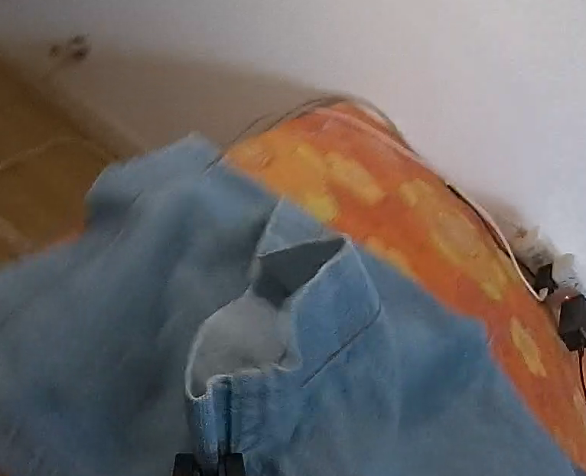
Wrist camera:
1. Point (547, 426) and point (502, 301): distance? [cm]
14.8 centimetres
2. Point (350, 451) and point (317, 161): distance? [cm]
28.1 centimetres
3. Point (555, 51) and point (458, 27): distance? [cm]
13.8 centimetres
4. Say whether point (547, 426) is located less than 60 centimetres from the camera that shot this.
Yes
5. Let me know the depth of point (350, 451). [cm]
16.9 centimetres
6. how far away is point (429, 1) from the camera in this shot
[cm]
58.2 centimetres
